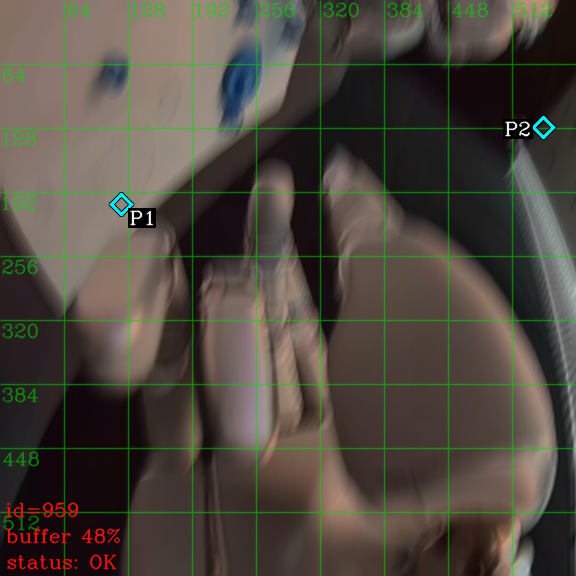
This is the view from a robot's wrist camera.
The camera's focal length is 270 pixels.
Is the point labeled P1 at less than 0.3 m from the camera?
Yes
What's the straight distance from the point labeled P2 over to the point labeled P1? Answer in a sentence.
A string stretched from the point labeled P2 to the point labeled P1 would measure 3.43 m.
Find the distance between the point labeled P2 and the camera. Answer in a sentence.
The point labeled P2 lies at roughly 1.72 m from the camera.
